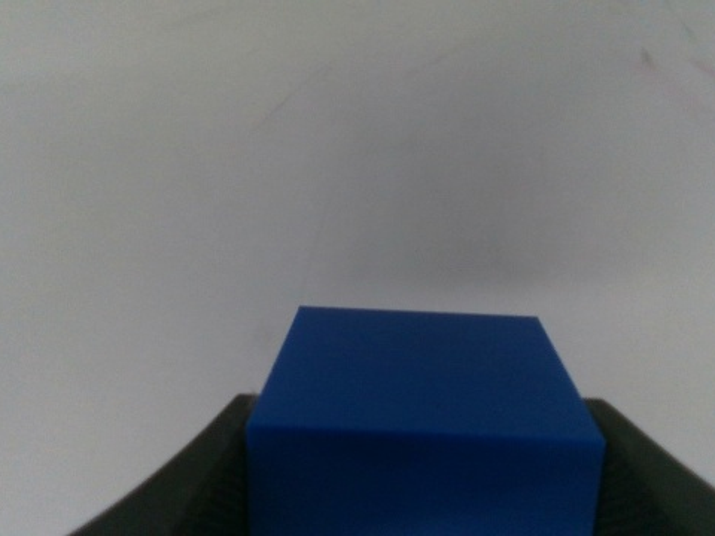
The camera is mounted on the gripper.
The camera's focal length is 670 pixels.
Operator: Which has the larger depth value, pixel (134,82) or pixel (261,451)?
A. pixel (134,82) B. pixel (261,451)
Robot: A
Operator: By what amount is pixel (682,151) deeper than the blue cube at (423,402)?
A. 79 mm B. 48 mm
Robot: A
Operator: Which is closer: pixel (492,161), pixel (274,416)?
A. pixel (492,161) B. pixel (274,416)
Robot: B
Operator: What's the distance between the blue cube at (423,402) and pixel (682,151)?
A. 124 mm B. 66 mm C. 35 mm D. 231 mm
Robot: A
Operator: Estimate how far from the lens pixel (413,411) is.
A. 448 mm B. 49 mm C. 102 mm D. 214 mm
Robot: C
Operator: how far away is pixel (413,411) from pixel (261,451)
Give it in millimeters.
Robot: 23 mm
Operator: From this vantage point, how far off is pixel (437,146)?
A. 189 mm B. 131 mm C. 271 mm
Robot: A
